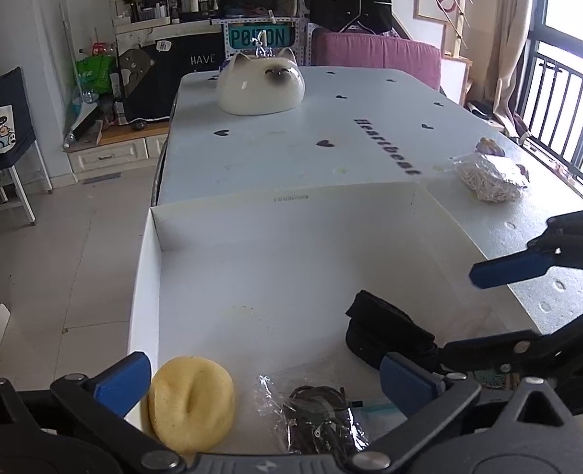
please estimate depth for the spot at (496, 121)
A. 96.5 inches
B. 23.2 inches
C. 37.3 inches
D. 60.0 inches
A

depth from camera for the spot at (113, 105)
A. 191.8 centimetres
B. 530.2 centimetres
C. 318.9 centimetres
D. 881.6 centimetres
A

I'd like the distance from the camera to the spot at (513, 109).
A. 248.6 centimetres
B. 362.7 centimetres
A

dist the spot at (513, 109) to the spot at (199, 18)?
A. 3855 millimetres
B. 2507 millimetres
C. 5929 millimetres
B

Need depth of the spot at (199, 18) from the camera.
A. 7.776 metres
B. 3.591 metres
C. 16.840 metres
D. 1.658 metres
D

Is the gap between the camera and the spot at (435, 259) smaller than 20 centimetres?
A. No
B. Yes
A

